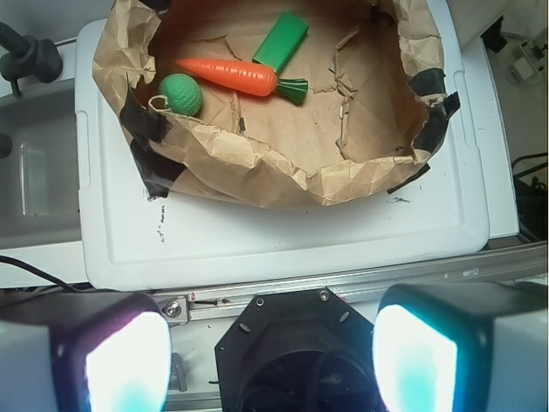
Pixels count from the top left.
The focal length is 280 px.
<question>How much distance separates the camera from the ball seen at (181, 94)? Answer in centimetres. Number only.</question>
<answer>24.3</answer>
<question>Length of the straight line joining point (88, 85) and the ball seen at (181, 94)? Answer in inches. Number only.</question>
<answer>5.1</answer>
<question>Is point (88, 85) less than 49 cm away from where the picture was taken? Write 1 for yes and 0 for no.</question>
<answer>1</answer>
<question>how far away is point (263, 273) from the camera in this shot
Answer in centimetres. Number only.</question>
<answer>27.3</answer>
